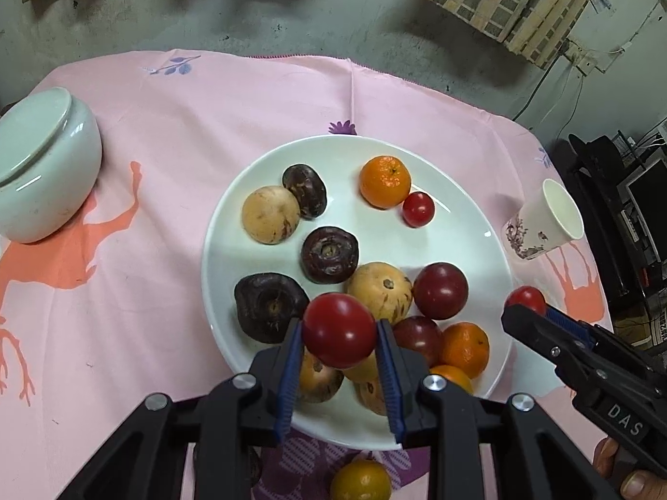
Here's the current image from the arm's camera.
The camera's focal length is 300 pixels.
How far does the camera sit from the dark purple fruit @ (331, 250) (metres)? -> Approx. 0.208 metres
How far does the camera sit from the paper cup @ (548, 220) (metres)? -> Approx. 0.236 metres
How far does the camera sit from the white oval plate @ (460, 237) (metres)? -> Approx. 0.272 metres
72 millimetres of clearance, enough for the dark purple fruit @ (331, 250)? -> Yes
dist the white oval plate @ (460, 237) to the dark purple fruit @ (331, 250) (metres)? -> Approx. 0.139 metres
